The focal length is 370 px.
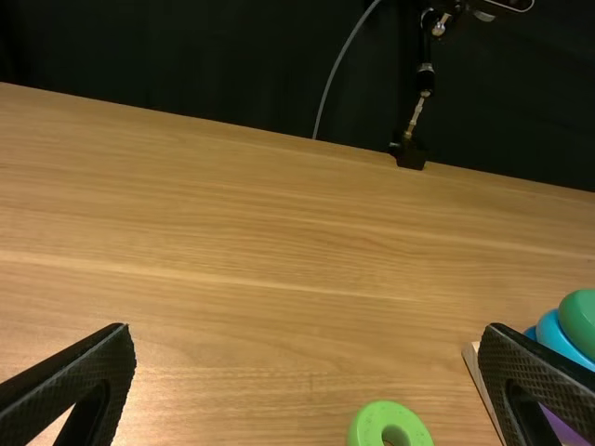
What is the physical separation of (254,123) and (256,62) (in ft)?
0.349

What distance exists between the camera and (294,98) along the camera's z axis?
0.657m

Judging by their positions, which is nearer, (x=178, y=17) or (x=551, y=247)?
(x=551, y=247)

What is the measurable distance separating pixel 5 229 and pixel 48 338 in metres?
0.126

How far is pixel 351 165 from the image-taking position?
56.3 centimetres

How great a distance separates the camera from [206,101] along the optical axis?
652 mm

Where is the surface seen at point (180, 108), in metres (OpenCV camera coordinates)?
(-0.217, -0.205, 0.655)

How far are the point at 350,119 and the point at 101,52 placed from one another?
44.2 centimetres

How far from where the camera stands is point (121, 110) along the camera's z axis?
538mm

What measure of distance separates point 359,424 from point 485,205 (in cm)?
44.4

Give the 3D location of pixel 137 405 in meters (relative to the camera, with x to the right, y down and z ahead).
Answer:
(-0.096, 0.108, 0.211)

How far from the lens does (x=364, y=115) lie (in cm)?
68.2

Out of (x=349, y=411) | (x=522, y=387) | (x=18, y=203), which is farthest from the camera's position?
(x=18, y=203)

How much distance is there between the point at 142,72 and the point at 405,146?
1.520 ft

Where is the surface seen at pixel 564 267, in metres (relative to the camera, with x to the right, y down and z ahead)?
(0.334, 0.058, 0.455)

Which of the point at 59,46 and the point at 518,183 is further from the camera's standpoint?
the point at 518,183

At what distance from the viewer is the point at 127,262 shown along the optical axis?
30.0 centimetres

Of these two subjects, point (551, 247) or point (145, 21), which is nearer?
point (551, 247)

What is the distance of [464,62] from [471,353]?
0.560m

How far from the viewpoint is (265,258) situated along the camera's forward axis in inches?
13.49

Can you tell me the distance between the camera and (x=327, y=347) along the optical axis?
0.275 meters

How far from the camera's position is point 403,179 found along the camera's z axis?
0.563 m

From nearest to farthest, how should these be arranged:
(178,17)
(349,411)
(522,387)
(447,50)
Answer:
(522,387) → (349,411) → (178,17) → (447,50)
